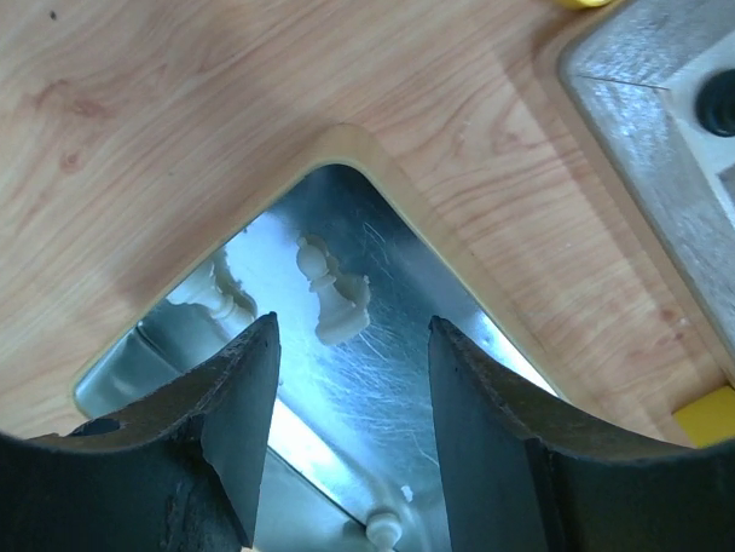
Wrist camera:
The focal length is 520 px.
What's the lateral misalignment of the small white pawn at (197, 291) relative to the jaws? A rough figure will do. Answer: 55 millimetres to the left
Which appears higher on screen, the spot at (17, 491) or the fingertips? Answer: the fingertips
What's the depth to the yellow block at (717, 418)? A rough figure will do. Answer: approx. 198 millimetres
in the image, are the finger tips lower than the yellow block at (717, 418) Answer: no
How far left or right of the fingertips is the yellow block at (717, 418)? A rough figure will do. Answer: 139 millimetres to the right
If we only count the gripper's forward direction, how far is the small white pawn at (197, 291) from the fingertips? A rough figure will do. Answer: approx. 27 millimetres
